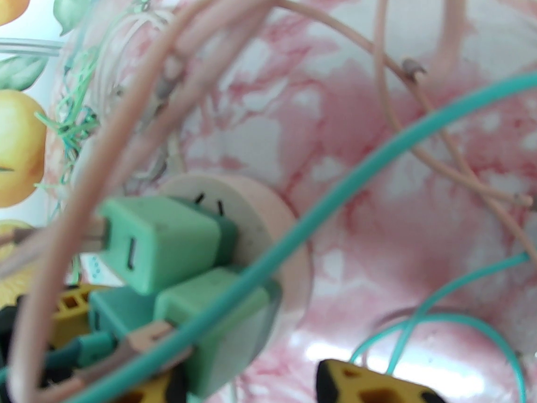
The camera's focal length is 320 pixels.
Prompt: Using the teal plug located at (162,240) as the anchor, say whether the round off-white socket hub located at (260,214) is right or left of it in the image. Answer in JSON.
Response: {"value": "right"}

Prompt: Say the robot moves its gripper 14 centimeters forward in the direction it's pointing. Would the fingertips end up short of where they'd be level with the round off-white socket hub? Answer in JSON.
Response: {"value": false}

